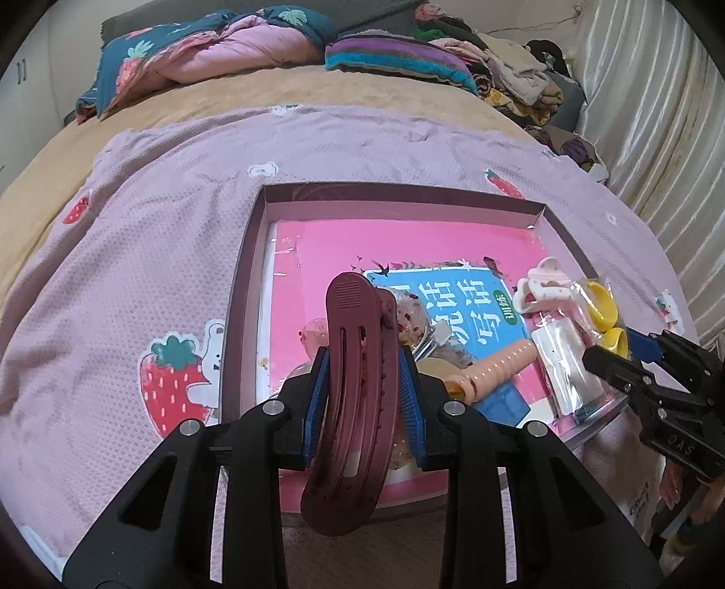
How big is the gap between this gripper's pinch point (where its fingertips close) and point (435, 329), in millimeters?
48

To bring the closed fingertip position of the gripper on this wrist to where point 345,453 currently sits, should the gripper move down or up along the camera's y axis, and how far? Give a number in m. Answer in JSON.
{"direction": "down", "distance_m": 0.028}

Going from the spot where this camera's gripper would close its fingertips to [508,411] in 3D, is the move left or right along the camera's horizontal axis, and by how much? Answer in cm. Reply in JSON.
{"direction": "right", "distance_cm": 8.1}

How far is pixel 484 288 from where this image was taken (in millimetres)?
212

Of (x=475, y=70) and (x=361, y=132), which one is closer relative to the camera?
(x=361, y=132)

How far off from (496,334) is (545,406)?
68 millimetres

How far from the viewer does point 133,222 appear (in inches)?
7.50

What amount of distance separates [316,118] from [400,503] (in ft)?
1.518

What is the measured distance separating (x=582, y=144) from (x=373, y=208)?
1620 mm

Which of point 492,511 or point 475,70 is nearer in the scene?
point 492,511

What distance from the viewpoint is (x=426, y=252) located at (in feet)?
0.757

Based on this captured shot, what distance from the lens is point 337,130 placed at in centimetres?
35.4

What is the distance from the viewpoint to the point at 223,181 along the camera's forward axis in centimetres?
24.7

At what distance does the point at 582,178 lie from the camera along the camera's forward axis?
44.9 cm

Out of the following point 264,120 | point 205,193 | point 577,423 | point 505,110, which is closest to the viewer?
point 577,423

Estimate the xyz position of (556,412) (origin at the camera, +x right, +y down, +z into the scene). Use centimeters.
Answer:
(14.2, 9.0, 15.2)

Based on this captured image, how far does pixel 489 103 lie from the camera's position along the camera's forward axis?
1.176 metres

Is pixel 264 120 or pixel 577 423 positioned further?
pixel 264 120

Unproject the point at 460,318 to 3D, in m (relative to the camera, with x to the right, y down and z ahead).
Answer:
(0.070, 0.021, 0.191)

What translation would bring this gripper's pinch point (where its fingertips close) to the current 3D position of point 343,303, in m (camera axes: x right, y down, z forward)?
(-0.008, -0.028, -0.012)

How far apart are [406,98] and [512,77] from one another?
111.4cm

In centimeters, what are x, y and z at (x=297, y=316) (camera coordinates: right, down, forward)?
(-4.3, 1.8, 18.0)

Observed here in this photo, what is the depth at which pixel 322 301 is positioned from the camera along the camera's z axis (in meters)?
0.189

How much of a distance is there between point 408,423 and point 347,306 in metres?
0.055

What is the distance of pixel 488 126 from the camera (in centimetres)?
54.8

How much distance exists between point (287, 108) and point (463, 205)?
347 mm

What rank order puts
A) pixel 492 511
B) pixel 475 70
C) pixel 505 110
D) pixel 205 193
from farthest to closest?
pixel 505 110
pixel 475 70
pixel 205 193
pixel 492 511
